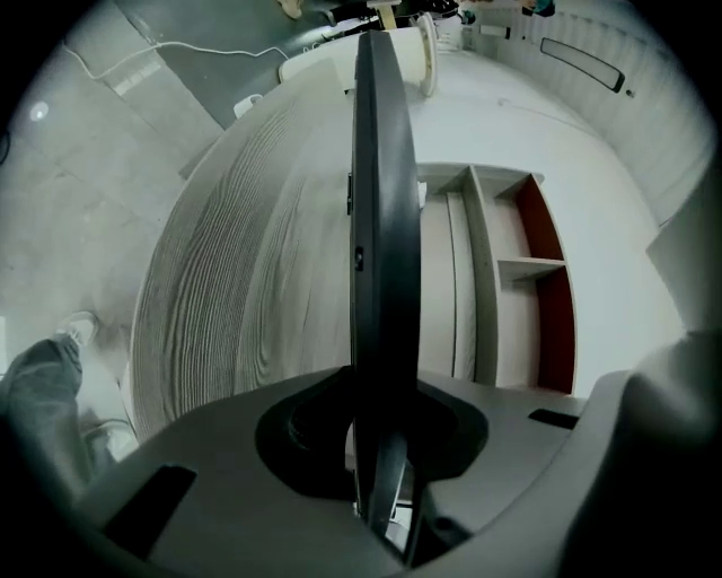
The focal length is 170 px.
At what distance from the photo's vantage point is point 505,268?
1.127 ft

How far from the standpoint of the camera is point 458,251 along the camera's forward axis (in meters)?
0.464

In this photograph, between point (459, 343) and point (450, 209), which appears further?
point (450, 209)

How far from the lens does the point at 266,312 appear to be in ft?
0.588

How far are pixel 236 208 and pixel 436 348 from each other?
1.603 ft

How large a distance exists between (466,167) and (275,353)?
2.132 ft

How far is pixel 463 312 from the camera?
16.50 inches

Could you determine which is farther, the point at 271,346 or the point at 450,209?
the point at 450,209

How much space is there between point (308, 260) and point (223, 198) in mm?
148

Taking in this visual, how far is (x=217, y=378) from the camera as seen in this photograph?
0.114m

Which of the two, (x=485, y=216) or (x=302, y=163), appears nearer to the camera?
(x=302, y=163)

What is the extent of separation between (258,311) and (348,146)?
440mm

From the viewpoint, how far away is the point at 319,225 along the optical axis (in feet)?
0.920

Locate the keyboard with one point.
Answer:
[379,204]

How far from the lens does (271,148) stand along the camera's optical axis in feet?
0.513

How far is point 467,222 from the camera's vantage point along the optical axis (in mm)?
475

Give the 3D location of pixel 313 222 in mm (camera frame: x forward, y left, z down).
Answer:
(261, 82, -104)

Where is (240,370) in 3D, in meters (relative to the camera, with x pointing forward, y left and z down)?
(0.140, 0.123, 0.084)
